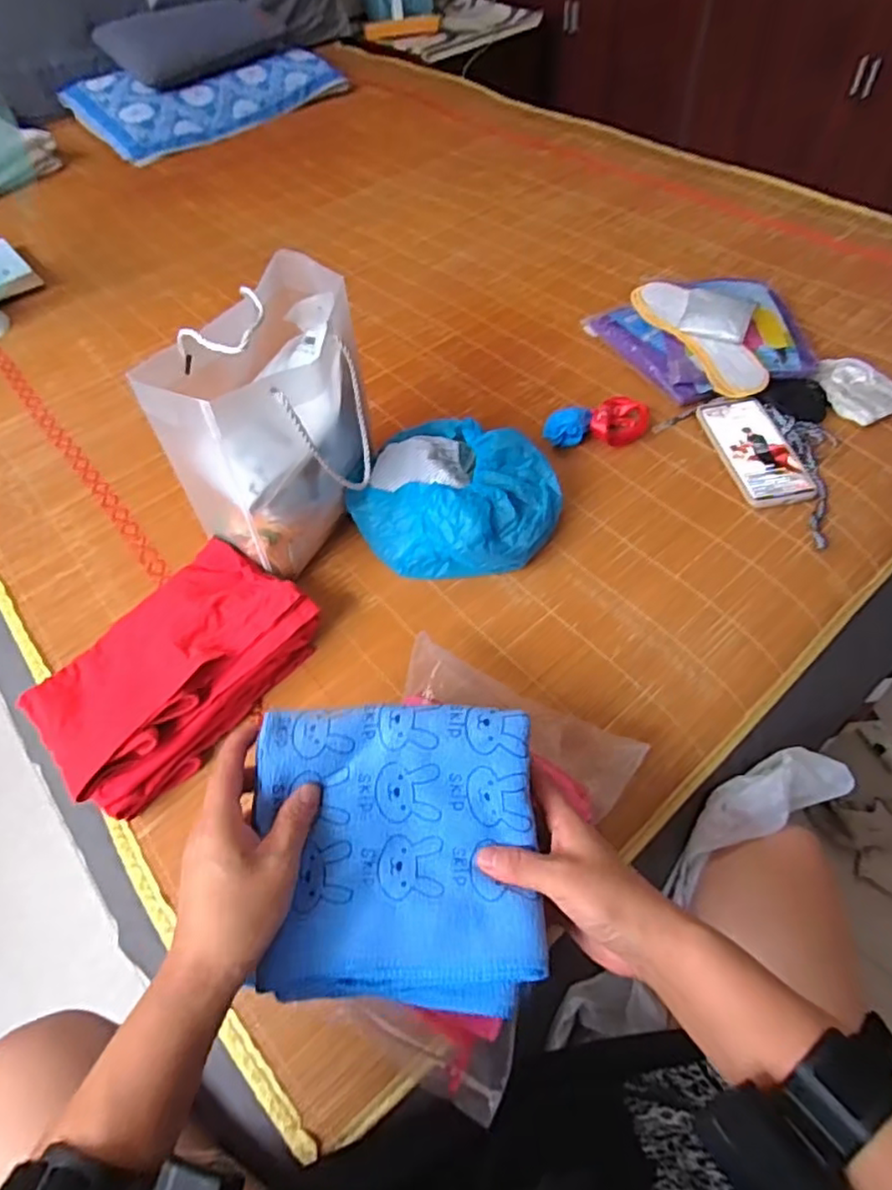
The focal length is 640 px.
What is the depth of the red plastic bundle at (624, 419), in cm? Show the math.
Edge pixels: (589, 422), (651, 422)
True span ≈ 7.6 cm
Span in the image = 651 - 589 = 62 px
Distance = focal length * true span / span in the image = 640 * 7.6 / 62 = 78.5 cm
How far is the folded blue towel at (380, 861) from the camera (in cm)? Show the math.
Edge pixels: (402, 704), (404, 1006)
True span ≈ 19.0 cm
Span in the image = sqrt((404 - 402)^2 + (1006 - 704)^2) = 302 px
Distance = focal length * true span / span in the image = 640 * 19.0 / 302 = 40.3 cm
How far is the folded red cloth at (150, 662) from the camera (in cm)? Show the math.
Edge pixels: (60, 774), (295, 584)
True span ≈ 28.8 cm
Span in the image = sqrt((295 - 60)^2 + (774 - 584)^2) = 302 px
Distance = focal length * true span / span in the image = 640 * 28.8 / 302 = 61.0 cm
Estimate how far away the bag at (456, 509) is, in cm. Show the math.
Edge pixels: (346, 500), (564, 500)
True span ≈ 23.1 cm
Span in the image = 564 - 346 = 218 px
Distance = focal length * true span / span in the image = 640 * 23.1 / 218 = 67.8 cm
